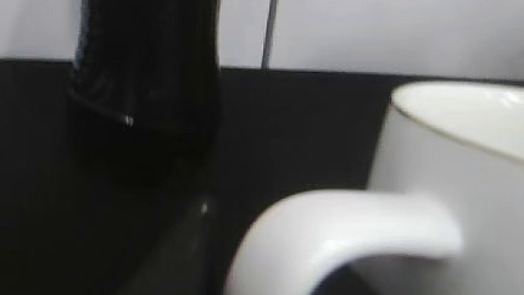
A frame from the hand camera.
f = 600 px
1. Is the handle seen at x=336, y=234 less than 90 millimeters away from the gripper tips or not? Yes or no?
Yes.
